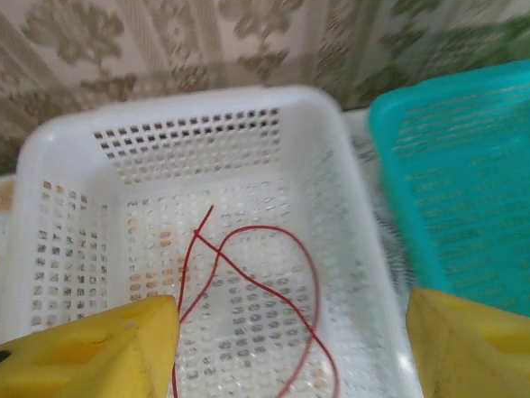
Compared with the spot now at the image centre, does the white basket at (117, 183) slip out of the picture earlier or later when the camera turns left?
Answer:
later
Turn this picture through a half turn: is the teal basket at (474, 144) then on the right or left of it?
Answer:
left
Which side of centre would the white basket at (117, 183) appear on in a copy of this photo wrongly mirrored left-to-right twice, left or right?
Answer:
left
